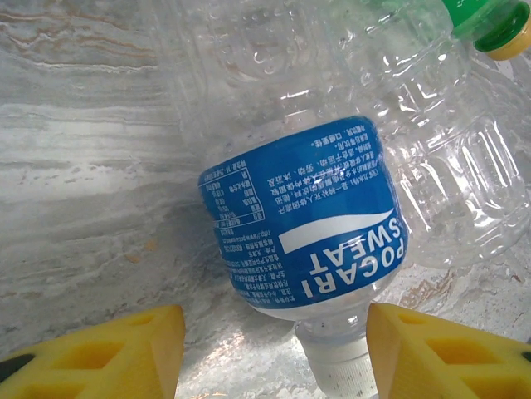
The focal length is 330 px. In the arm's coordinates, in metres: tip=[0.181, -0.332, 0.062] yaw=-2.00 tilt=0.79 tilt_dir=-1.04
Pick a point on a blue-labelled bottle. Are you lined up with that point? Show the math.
Blue-labelled bottle: pixel (303, 225)
Spot straight below the gripper: (274, 322)
Offset right in the picture: about -0.001 m
Offset up in the picture: about 0.026 m
Picture right, in the arm's axes = (cos(yaw), sin(yaw)) = (cos(-2.00), sin(-2.00)) = (-0.416, -0.909)
Picture up, in the arm's axes = (-sin(yaw), cos(yaw)) = (0.909, -0.416)
Move = offset right * picture right + offset up * picture up = -0.001 * (-0.416, -0.909) + 0.026 * (0.909, -0.416) = (0.024, -0.010) m
Target = tip + move = (0.181, -0.332) + (0.024, -0.010) = (0.205, -0.342) m
Length of the move = sqrt(0.024^2 + (-0.010)^2) = 0.026 m
Lined up (within 0.02 m)? 0.026 >= 0.02, so no
